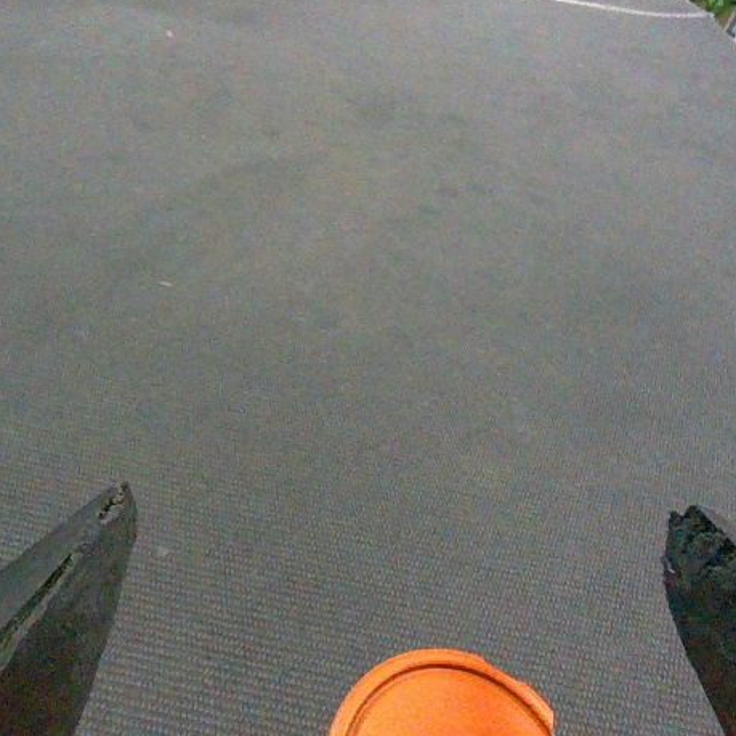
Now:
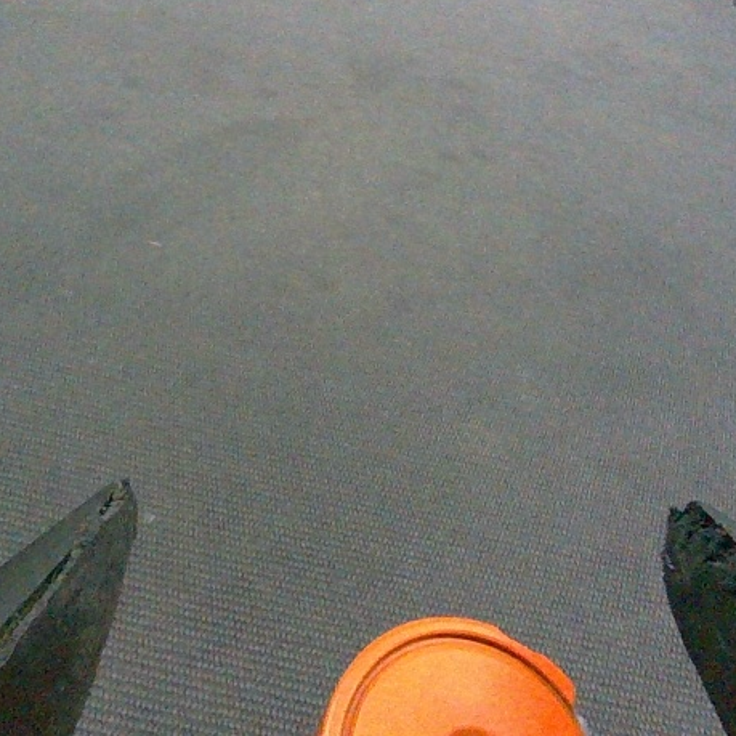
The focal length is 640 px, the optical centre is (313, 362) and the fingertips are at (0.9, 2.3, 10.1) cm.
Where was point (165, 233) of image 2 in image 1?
[176, 273]
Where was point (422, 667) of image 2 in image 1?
[414, 697]
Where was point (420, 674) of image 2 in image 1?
[415, 702]
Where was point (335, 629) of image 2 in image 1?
[340, 656]
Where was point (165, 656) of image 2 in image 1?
[180, 684]
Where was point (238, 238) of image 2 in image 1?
[244, 277]
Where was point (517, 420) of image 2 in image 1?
[513, 452]
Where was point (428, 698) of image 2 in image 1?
[422, 725]
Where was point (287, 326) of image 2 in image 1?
[293, 363]
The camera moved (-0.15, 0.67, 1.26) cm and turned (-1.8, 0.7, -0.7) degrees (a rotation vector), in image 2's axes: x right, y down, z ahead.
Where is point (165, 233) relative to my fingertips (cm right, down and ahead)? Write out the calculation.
Match in image 1: (176, 273)
Lens distortion: small, but the point shifts too little to triangulate reliably
Depth ≈ 31.0 cm
Right of the camera = (x - centre x) · depth / focal length = (165 - 313) · 31.0 / 640 = -7.2 cm
Down from the camera = (y - centre y) · depth / focal length = (233 - 362) · 31.0 / 640 = -6.2 cm
Offset = (right, down, depth) - fingertips = (-7.2, -6.2, 31.0) - (0.9, 2.3, 10.1) = (-8.1, -8.5, 20.9) cm
Between the fingers? no
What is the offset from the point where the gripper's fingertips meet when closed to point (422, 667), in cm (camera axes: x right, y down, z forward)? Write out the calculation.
Match in image 1: (414, 697)
Lens distortion: small
With the camera's turn undone = (414, 697) rotated by (1.8, -0.7, 0.7) degrees = (401, 672)
Parallax in x = 401 - 422 = -21 px
Pixels from centre = 401 - 313 = 88 px
Depth = (focal length · move right - pixels from centre · move ahead) / parallax = (640 · (-0.15) - 88 · 1.26) / (-21) = (-96 - 110.88) / (-21) = -206.88 / (-21) = 9.9 cm
Right of the camera = (x - centre x) · depth / focal length = (422 - 313) · 9.9 / 640 = 1.7 cm
Down from the camera = (y - centre y) · depth / focal length = (667 - 362) · 9.9 / 640 = 4.7 cm
Offset = (right, down, depth) - fingertips = (1.7, 4.7, 9.9) - (0.9, 2.3, 10.1) = (0.8, 2.4, -0.2) cm
Between the fingers? no
